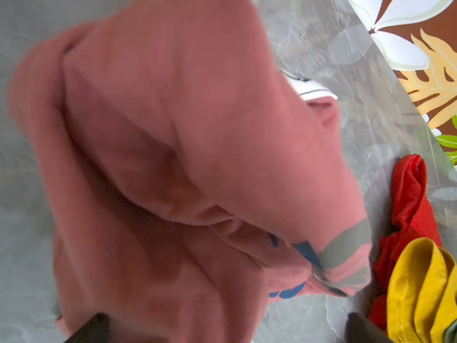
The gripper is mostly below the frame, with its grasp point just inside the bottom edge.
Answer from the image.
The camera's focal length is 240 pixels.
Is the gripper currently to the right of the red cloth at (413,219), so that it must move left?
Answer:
no
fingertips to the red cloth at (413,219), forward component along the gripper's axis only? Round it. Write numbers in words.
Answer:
nineteen centimetres
